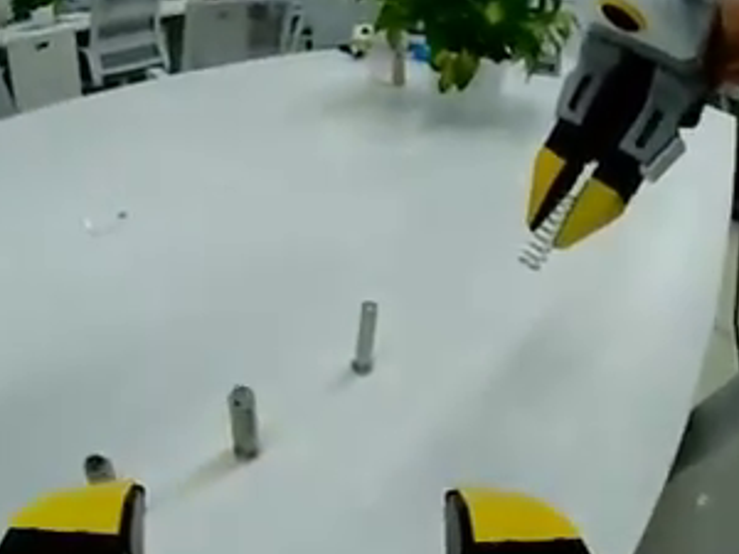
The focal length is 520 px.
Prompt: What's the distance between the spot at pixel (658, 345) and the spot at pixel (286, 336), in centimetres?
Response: 34.2 centimetres

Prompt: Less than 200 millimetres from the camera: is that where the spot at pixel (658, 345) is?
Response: no

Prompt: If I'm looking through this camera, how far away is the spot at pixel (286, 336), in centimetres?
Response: 41.0 centimetres

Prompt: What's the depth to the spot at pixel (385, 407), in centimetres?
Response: 35.9 centimetres

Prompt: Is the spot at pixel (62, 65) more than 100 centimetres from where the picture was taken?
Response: yes

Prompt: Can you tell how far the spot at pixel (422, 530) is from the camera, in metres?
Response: 0.280 metres

